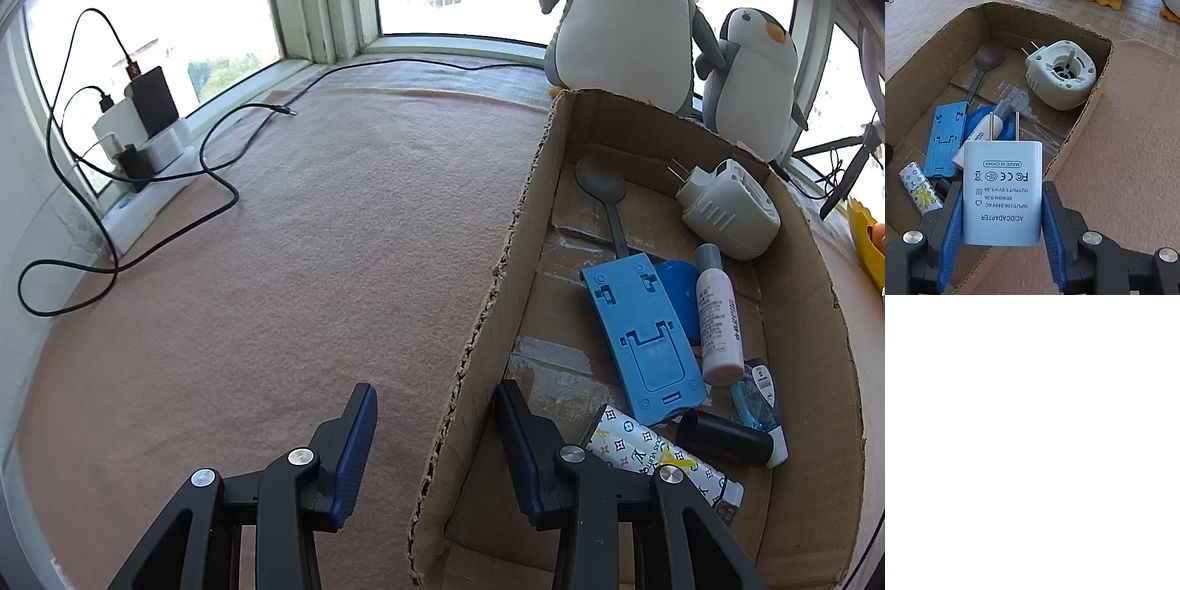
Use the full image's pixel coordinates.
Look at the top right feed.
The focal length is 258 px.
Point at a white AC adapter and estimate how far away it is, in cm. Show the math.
Location: (1000, 191)
Opposite edges: (964, 178), (1041, 179)
Apparent size = sqrt((1041 - 964)^2 + (179 - 178)^2) = 77 px
Real size ≈ 3.3 cm
Depth = focal length * real size / apparent size = 258 * 3.3 / 77 = 11.1 cm
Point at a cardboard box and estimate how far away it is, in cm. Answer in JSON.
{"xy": [901, 83], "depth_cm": 24.2}
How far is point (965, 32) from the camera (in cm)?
28.4
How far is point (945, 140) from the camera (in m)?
0.237
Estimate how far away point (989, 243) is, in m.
0.103
